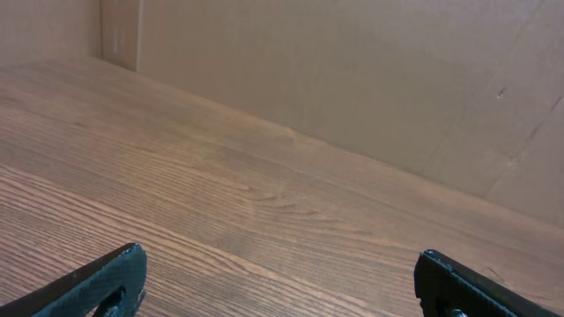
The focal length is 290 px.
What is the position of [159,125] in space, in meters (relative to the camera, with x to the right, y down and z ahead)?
(-0.206, -0.057, 0.478)

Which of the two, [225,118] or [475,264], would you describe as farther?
[225,118]

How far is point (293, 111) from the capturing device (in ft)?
2.000

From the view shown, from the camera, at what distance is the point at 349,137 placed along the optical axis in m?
0.613

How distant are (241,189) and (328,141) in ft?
0.946

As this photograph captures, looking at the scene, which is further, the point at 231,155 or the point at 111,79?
the point at 111,79

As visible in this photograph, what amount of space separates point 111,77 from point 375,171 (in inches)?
22.49

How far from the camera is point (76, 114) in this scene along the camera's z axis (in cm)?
43.3

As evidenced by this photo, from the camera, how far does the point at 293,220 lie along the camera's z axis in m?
0.374

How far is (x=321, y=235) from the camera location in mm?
365

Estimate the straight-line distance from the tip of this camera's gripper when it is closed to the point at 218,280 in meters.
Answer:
0.202

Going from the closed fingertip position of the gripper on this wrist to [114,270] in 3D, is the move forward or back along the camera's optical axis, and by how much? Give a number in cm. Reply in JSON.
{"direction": "back", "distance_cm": 1.7}

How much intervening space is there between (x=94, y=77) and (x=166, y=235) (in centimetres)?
43.4

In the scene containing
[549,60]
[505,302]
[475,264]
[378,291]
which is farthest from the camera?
[549,60]

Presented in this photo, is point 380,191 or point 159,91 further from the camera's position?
point 159,91

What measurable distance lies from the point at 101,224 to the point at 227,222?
128mm

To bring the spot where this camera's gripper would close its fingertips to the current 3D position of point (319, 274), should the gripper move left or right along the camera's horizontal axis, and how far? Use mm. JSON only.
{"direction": "right", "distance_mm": 41}

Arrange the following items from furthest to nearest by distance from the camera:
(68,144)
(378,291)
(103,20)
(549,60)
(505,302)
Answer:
(103,20) → (549,60) → (68,144) → (378,291) → (505,302)

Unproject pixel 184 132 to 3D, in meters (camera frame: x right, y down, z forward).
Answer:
(-0.165, -0.046, 0.482)

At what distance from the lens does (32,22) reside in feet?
1.666

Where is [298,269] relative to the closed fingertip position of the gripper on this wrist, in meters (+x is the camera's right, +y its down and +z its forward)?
(0.018, 0.085, 0.214)

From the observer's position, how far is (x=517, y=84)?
51.5 centimetres

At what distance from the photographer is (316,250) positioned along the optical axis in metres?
0.340

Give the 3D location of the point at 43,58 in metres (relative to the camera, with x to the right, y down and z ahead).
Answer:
(-0.466, -0.197, 0.551)

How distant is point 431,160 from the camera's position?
0.603 meters

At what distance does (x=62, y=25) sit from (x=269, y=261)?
61.4 centimetres

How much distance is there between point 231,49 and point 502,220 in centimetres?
63.4
